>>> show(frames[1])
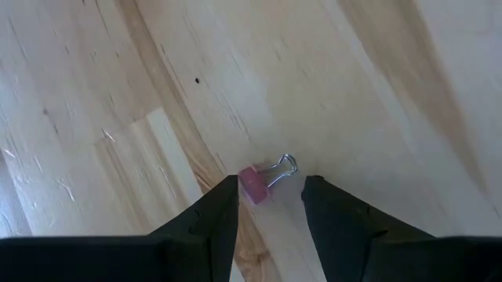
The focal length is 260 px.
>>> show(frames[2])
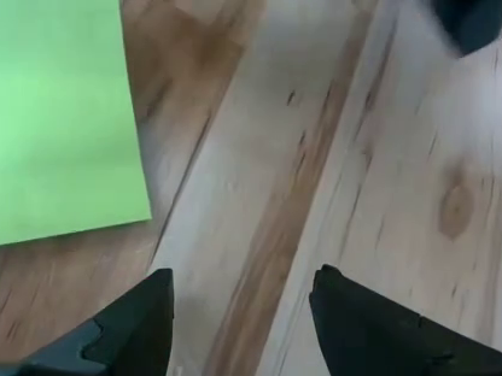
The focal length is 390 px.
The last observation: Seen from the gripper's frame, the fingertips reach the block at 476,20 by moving 3 in to the right, 3 in up and 1 in forward.
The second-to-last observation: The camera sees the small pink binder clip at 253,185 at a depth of 4 in.
